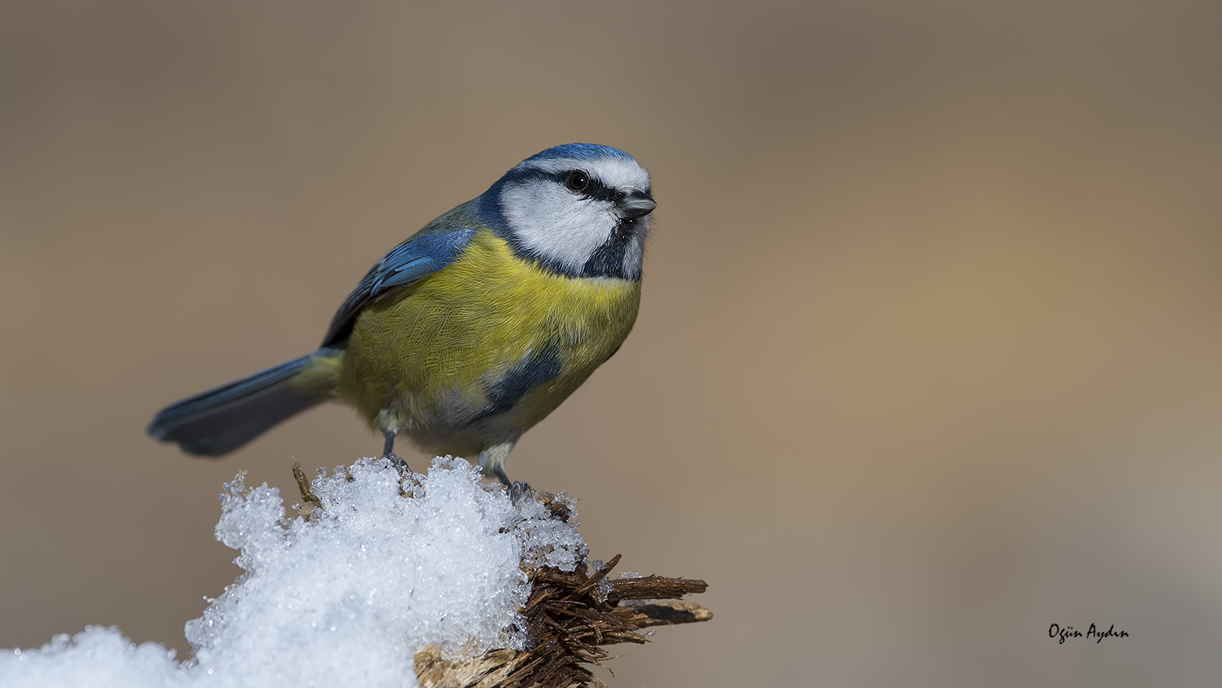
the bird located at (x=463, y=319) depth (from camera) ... 8.3 inches.
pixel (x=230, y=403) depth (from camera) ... 10.0 inches.
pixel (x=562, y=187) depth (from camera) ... 8.8 inches.
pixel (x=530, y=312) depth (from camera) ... 8.2 inches.
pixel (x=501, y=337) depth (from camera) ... 8.1 inches.
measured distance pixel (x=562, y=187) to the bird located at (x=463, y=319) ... 1.4 inches.
